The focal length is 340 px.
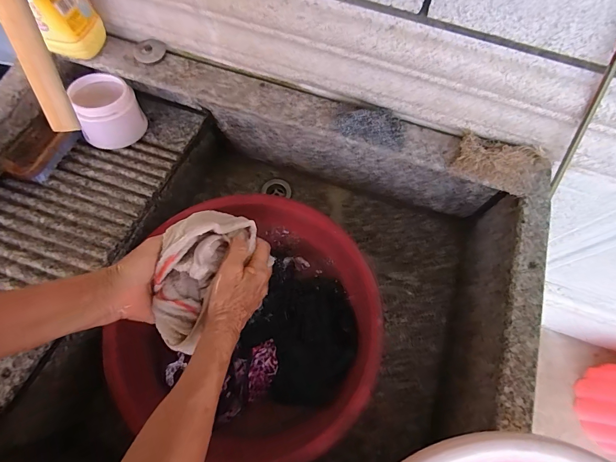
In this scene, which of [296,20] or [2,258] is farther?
[2,258]

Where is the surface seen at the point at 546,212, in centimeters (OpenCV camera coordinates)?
(31.5, -2.5, 45.5)

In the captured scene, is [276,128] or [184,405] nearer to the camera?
[184,405]

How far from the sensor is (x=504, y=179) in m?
0.448

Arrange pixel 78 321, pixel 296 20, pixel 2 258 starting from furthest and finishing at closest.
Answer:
pixel 2 258
pixel 296 20
pixel 78 321

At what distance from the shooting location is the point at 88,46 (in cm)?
50.0

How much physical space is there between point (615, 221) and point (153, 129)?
2.566 feet

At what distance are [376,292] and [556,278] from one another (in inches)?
20.52

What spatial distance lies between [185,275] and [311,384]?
0.250 m

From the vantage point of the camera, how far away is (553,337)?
1.127 metres

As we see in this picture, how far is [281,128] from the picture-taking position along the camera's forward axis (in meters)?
0.601

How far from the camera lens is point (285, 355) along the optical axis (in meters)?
0.520

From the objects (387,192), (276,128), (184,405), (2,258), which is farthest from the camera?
(387,192)

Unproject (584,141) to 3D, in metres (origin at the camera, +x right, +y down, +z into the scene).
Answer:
(0.344, -0.112, 0.427)

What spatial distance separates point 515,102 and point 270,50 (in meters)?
0.315

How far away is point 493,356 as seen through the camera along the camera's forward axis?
1.422ft

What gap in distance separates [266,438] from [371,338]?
0.200 meters

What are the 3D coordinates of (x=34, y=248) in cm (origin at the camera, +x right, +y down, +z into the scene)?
(-38.1, 2.4, 47.9)

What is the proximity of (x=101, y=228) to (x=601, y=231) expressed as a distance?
80.2cm

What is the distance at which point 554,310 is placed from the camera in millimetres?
925

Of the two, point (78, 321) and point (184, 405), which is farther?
point (78, 321)

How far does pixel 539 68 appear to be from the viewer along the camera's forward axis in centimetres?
36.7

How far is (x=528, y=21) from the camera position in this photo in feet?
1.109
